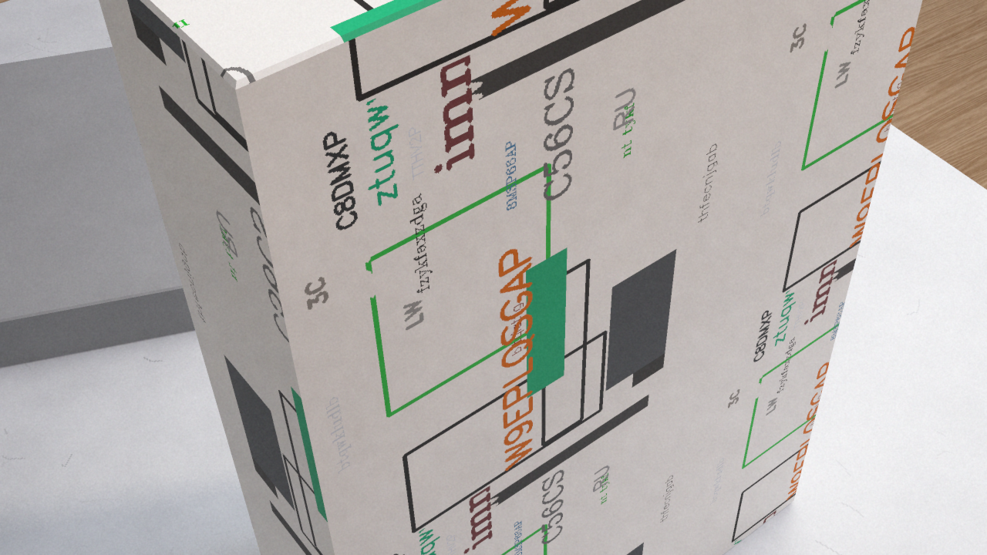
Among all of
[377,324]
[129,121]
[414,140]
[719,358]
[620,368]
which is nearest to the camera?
[414,140]

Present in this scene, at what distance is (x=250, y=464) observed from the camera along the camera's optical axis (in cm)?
29.1

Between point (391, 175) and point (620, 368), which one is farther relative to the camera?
point (620, 368)

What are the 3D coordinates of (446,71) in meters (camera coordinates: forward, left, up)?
(0.200, 0.008, 0.034)

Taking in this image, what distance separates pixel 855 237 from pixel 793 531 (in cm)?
13.0

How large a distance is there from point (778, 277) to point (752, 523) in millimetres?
126

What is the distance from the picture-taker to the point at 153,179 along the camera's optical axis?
0.240m

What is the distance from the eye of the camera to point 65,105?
1.846ft

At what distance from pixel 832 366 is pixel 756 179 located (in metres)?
0.209

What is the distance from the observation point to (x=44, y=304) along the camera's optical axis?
18.59 inches

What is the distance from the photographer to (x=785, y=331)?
1.125ft

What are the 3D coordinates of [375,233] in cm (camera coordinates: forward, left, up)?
(21.1, 2.0, 0.8)

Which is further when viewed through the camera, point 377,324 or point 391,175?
point 377,324

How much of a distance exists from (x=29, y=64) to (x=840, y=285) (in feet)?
1.357

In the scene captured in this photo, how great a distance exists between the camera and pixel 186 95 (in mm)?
196

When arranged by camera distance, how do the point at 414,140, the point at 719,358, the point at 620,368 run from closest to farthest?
the point at 414,140
the point at 620,368
the point at 719,358

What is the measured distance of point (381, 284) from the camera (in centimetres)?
22.0

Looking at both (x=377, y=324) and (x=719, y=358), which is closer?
(x=377, y=324)

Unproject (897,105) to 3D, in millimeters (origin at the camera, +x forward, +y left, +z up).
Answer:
(1927, -637, 271)

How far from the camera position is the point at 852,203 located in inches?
12.75

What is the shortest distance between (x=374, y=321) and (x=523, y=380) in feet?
0.181

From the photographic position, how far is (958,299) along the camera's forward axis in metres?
0.497
